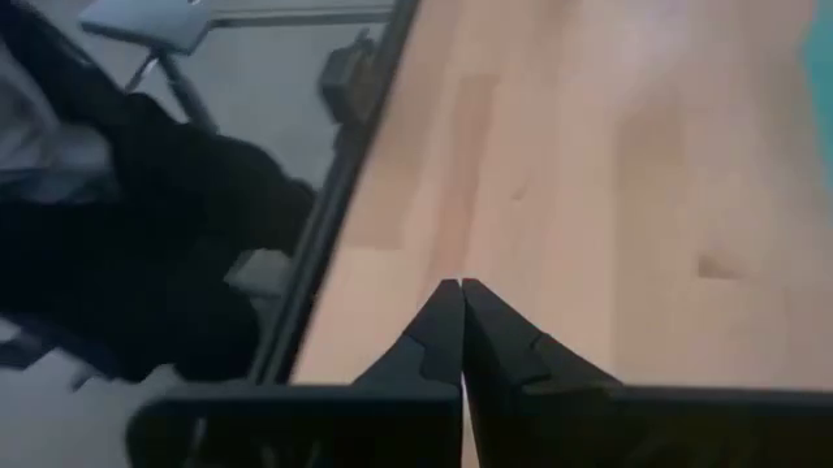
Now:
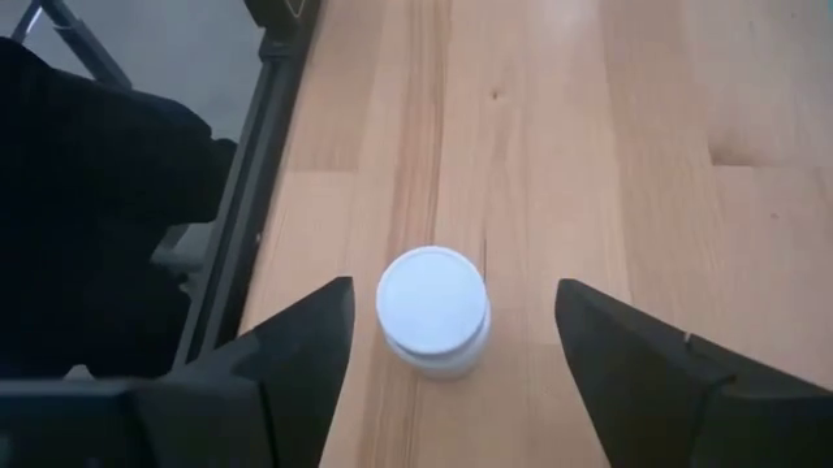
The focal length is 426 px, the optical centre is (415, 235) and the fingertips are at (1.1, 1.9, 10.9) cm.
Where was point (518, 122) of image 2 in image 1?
[533, 222]
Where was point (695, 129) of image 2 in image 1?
[687, 242]
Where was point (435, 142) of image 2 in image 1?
[464, 232]
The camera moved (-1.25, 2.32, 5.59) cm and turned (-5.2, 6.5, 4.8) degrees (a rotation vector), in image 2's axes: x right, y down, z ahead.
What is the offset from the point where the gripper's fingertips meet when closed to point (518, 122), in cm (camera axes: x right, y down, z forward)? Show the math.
In image 1: (533, 222)
Lens distortion: small
Corrected for the turn = (533, 222) rotated by (5.2, -6.5, -4.8) degrees = (480, 176)
Shift in y = 176 - 122 = 54 px
Pixels from centre = 176 - 235 = -59 px
Depth = (focal length × move down - pixels from centre × move ahead) / shift = (426 × 2.32 - (-59) × 5.59) / 54 = (988.32 - (-329.81)) / 54 = 1318.13 / 54 = 24.4 cm
Right of the camera = (x - centre x) × depth / focal length = (518 - 415) × 24.4 / 426 = 5.9 cm
Down from the camera = (y - centre y) × depth / focal length = (122 - 235) × 24.4 / 426 = -6.5 cm
Offset = (right, down, depth) - fingertips = (5.9, -6.5, 24.4) - (1.1, 1.9, 10.9) = (4.8, -8.4, 13.5) cm
Between the fingers? no
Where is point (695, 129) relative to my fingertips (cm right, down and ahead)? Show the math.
In image 1: (687, 242)
Lens distortion: small
Corrected for the turn = (687, 242) rotated by (5.2, -6.5, -4.8) degrees = (623, 184)
Shift in x = 623 - 695 = -72 px
Pixels from centre = 623 - 415 = 208 px
Depth = (focal length × move right - pixels from centre × move ahead) / shift = (426 × (-1.25) - 208 × 5.59) / (-72) = (-532.5 - 1162.72) / (-72) = -1695.22 / (-72) = 23.5 cm
Right of the camera ≈ 15.6 cm
Down from the camera ≈ -5.9 cm
Offset = (right, down, depth) - fingertips = (15.6, -5.9, 23.5) - (1.1, 1.9, 10.9) = (14.5, -7.8, 12.6) cm
Between the fingers? no
